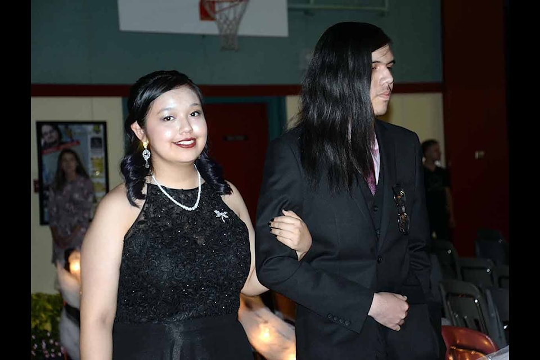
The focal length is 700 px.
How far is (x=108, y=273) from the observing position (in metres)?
2.14

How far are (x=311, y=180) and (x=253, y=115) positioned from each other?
21.7 feet

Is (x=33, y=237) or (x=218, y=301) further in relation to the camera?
(x=33, y=237)

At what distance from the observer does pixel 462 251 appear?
9.23 meters

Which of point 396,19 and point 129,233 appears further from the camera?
point 396,19

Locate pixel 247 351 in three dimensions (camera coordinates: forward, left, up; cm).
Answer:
(233, 8, -57)

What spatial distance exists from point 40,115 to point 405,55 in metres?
4.64

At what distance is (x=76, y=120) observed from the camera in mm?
7535

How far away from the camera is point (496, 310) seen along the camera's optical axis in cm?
410

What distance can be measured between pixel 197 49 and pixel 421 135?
3.18 meters

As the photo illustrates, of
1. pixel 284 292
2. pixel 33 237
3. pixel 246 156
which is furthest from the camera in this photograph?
pixel 246 156

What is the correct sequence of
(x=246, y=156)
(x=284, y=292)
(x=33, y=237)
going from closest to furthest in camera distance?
(x=284, y=292) < (x=33, y=237) < (x=246, y=156)

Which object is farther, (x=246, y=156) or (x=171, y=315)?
(x=246, y=156)

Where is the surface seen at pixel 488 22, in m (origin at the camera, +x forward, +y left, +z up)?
(9.45, -2.94, 2.12)

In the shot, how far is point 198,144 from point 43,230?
219 inches

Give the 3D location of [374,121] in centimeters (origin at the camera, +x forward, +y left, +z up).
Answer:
(225, -34, 19)

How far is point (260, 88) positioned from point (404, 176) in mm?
6285

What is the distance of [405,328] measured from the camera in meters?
2.10

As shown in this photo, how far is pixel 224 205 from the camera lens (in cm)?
241

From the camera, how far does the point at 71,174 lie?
706 centimetres

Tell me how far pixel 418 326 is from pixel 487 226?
7.73 m

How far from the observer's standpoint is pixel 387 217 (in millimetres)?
2082

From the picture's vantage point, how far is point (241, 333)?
2338mm
